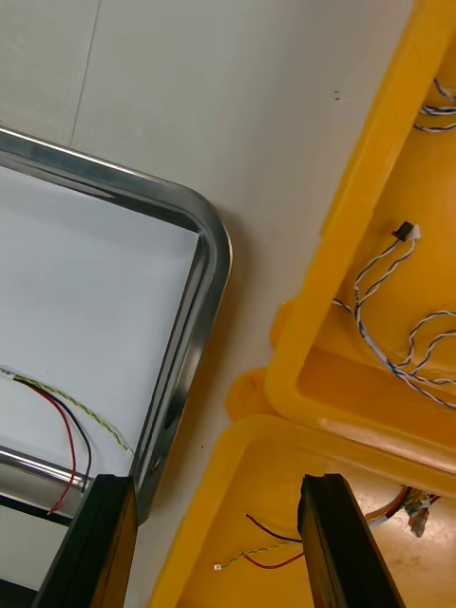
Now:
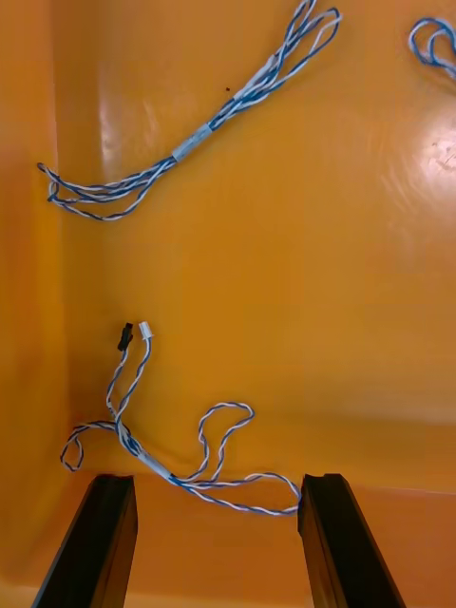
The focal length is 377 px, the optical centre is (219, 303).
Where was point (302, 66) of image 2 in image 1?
out of view
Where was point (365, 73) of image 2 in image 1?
out of view
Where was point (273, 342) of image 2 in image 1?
out of view
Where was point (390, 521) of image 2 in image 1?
out of view
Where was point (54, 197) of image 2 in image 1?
hidden
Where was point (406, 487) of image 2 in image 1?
out of view
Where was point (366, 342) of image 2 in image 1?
out of view
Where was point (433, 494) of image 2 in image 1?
out of view
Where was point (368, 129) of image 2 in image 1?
out of view
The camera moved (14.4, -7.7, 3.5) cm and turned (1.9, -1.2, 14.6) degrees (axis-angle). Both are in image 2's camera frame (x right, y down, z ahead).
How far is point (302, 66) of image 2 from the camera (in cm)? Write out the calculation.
Match in image 1: out of view, so can't triangulate
Estimated depth ≈ 15.5 cm
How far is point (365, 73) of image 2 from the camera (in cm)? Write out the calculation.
Match in image 1: out of view, so can't triangulate
Estimated depth ≈ 15.5 cm
